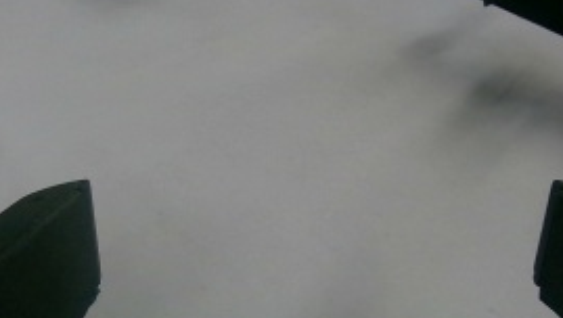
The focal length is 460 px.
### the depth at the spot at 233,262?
About 18.8 centimetres from the camera.

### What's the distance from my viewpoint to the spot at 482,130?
That's 32.1 centimetres.

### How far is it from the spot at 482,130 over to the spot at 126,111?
About 23.8 centimetres, straight-line.

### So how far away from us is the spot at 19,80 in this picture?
It's about 23.4 centimetres away.

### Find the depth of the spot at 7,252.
About 6.2 centimetres.

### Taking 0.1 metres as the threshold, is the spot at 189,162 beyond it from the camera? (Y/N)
Y

